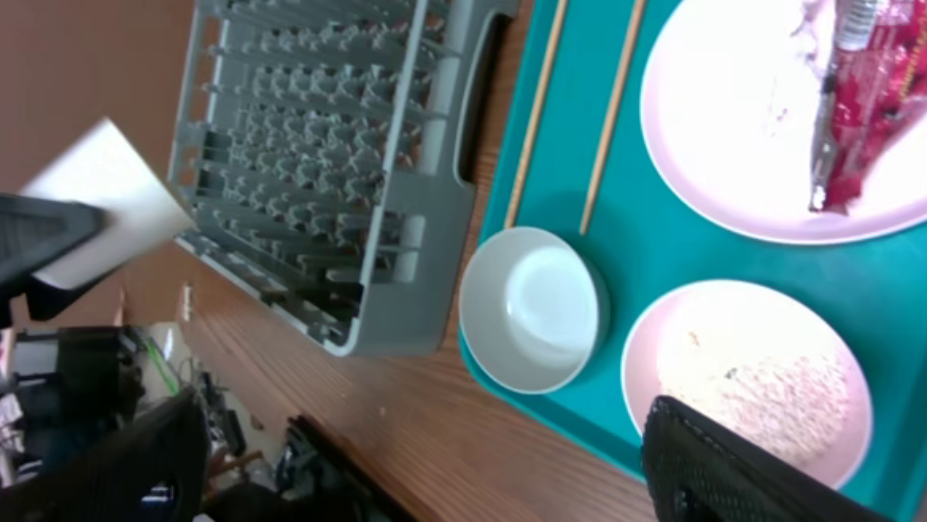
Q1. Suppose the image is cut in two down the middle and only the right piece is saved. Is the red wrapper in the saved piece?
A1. yes

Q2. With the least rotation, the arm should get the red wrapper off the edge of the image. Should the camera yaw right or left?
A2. left

